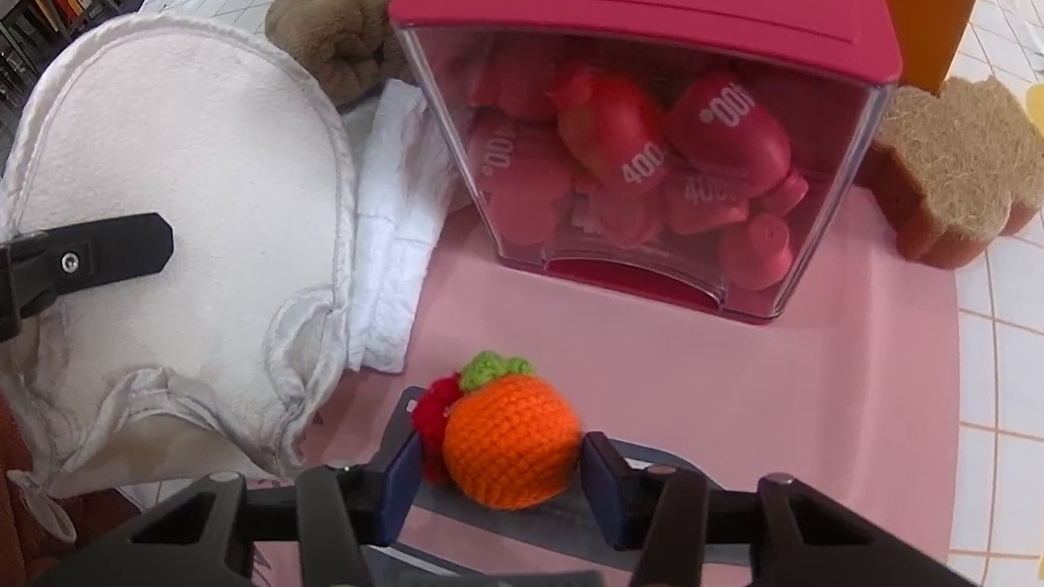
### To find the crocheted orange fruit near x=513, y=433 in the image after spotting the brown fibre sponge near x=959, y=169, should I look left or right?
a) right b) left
b) left

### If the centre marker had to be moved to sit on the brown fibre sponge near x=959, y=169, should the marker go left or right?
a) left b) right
b) right

